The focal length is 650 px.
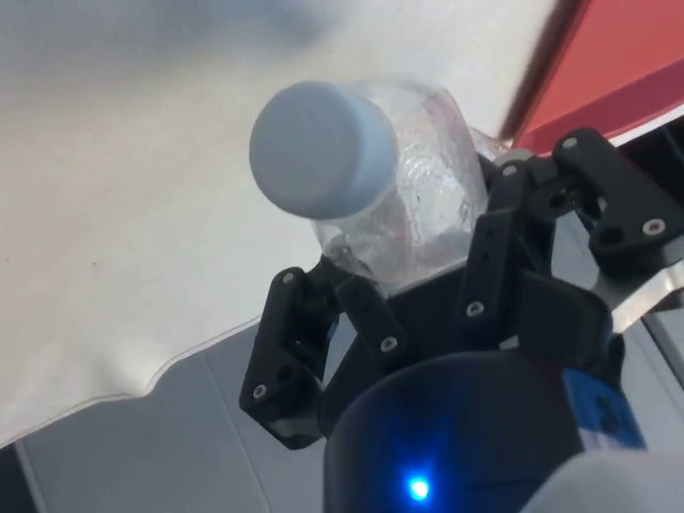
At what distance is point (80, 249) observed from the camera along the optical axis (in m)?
0.345

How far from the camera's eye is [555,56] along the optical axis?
37.2 centimetres

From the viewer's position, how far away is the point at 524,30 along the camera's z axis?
0.344m

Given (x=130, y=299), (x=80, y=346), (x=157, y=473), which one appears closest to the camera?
(x=130, y=299)

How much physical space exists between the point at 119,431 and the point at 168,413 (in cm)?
9.6

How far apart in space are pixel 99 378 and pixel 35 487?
777 mm

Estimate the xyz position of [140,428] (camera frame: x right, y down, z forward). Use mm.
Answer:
(-390, 306, 1252)

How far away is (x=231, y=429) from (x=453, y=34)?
42.43 inches

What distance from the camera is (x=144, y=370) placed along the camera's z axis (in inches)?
25.32

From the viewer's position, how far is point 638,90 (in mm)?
519

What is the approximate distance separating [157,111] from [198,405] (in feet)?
3.538

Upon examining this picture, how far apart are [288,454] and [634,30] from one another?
1036 mm

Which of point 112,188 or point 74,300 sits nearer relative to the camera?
point 112,188

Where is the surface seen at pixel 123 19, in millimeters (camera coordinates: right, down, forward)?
(-70, -78, 207)

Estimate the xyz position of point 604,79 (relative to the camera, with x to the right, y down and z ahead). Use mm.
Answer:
(192, -139, 483)

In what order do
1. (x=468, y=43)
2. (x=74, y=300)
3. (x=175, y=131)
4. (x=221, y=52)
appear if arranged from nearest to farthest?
(x=221, y=52), (x=175, y=131), (x=468, y=43), (x=74, y=300)

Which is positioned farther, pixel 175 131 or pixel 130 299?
pixel 130 299

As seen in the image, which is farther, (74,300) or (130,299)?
(130,299)

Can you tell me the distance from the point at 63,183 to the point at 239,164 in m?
0.090

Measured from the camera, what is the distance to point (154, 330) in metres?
0.554

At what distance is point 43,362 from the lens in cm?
49.5

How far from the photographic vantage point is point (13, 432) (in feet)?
2.137

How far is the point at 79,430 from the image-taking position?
124.8cm
